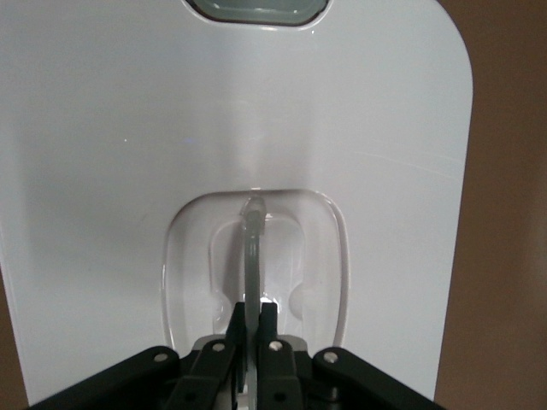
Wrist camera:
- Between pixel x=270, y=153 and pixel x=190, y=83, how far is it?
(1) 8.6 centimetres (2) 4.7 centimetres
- (2)
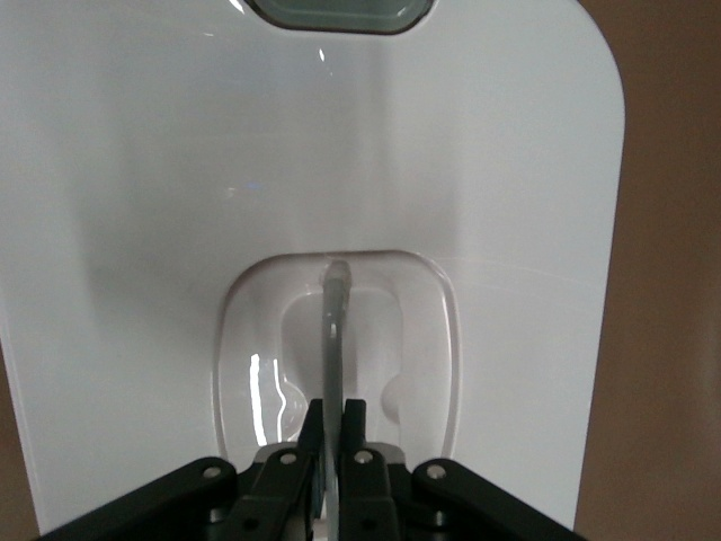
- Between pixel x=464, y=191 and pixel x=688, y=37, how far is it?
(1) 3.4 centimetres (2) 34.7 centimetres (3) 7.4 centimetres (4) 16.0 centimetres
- (2)
